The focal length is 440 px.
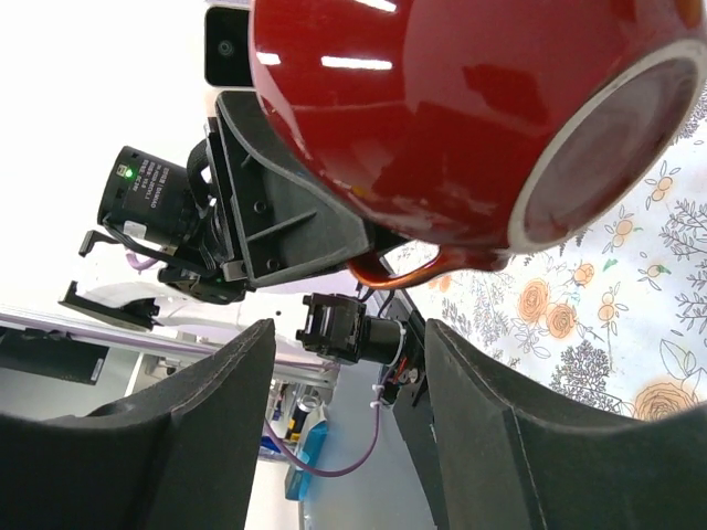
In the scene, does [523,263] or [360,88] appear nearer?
[360,88]

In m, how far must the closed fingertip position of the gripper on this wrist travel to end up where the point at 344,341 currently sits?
0.404

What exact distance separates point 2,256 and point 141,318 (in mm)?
463

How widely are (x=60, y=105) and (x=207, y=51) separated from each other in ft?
2.079

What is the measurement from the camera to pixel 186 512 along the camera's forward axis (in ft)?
0.237

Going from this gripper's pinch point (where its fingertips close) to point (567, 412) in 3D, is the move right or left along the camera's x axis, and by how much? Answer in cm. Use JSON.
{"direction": "right", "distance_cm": 3.6}

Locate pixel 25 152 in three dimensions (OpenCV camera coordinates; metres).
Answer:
(-0.552, -0.197, 0.722)

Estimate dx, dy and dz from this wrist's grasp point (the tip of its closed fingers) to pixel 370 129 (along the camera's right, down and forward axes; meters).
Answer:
(0.005, -0.052, -0.048)

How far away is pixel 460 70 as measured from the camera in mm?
86

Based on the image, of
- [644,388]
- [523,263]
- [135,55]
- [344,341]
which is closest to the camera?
[644,388]

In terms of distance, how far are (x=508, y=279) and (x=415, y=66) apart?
357mm

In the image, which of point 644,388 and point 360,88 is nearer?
point 360,88

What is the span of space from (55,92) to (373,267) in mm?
766

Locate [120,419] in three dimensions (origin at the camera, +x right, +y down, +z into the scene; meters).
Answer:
(-0.035, 0.023, 0.065)

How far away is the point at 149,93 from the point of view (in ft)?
2.354

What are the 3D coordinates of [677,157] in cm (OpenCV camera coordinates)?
(20.6, -7.2, 27.3)

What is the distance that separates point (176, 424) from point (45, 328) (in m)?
0.931

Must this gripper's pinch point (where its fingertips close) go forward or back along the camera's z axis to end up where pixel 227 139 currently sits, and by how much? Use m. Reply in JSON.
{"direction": "forward", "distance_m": 0.068}

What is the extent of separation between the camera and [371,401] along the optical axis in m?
0.683

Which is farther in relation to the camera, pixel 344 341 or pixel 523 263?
pixel 344 341

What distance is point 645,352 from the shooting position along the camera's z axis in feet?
0.854

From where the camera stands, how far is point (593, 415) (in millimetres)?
68

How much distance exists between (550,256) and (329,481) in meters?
0.613

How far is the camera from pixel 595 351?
29.5 centimetres

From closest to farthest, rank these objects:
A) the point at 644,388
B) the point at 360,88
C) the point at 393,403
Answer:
1. the point at 360,88
2. the point at 644,388
3. the point at 393,403

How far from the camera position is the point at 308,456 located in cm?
88.2

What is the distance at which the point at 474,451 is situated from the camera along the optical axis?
8.7cm
